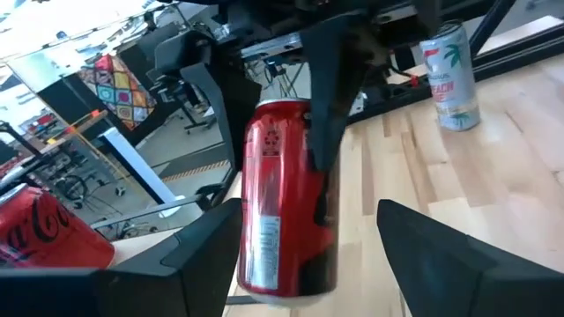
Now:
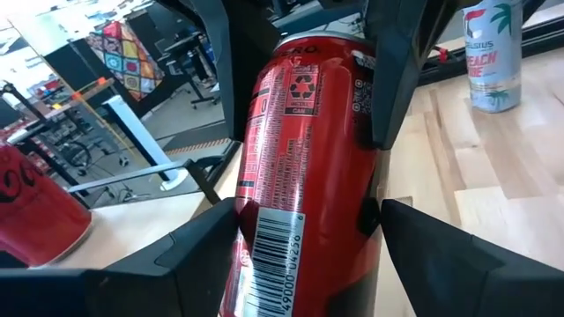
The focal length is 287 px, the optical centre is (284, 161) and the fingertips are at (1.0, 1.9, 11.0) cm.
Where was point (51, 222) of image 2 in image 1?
[82, 255]
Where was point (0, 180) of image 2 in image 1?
[43, 224]
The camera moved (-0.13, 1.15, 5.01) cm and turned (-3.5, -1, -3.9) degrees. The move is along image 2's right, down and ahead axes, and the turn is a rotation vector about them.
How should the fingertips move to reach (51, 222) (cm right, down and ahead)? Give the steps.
Same point in image 1: (82, 255)
Lens distortion: small
Corrected for the turn = (82, 255) rotated by (3.5, 1, 3.9) degrees = (87, 222)
Shift in x = 87 − 51 = 36 px
Pixels from centre = 87 − 284 = -197 px
Depth = (focal length × move right − pixels from centre × move ahead) ÷ shift = (287 × (-0.13) − (-197) × 5.01) ÷ 36 = (-37.31 − (-986.97)) ÷ 36 = 949.66 ÷ 36 = 26.4 cm
Right of the camera ≈ -21.8 cm
Down from the camera ≈ 5.7 cm
From the fingertips = (right, down, depth) − fingertips = (-21.8, 5.7, 26.4) − (1.0, 1.9, 11.0) = (-22.8, 3.8, 15.4) cm
Between the fingers? no
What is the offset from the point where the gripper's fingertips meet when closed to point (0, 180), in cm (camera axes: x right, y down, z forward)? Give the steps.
Same point in image 1: (43, 224)
Lens distortion: small
Corrected for the turn = (43, 224) rotated by (3.5, 1, 3.9) degrees = (51, 189)
Shift in x = 51 − 0 = 51 px
Pixels from centre = 51 − 284 = -233 px
Depth = (focal length × move right − pixels from centre × move ahead) ÷ shift = (287 × (-0.13) − (-233) × 5.01) ÷ 51 = (-37.31 − (-1167.33)) ÷ 51 = 1130.02 ÷ 51 = 22.2 cm
Right of the camera ≈ -22.3 cm
Down from the camera ≈ 1.6 cm
From the fingertips = (right, down, depth) − fingertips = (-22.3, 1.6, 22.2) − (1.0, 1.9, 11.0) = (-23.3, -0.3, 11.2) cm
Between the fingers? no
